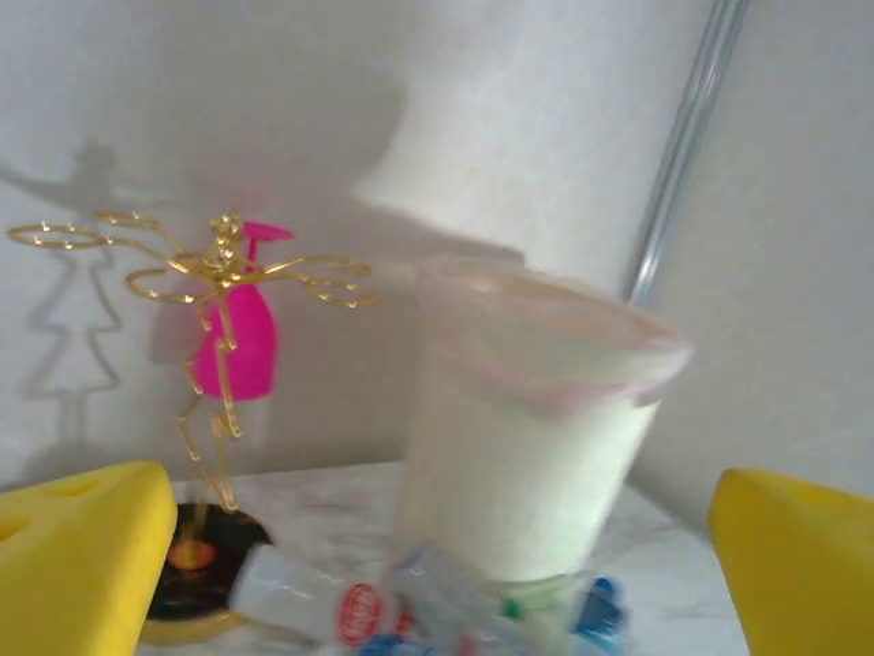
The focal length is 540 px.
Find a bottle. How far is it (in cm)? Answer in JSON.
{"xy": [277, 591], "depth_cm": 42.4}
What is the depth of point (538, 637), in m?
0.47
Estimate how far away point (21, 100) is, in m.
0.44
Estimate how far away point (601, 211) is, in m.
0.83
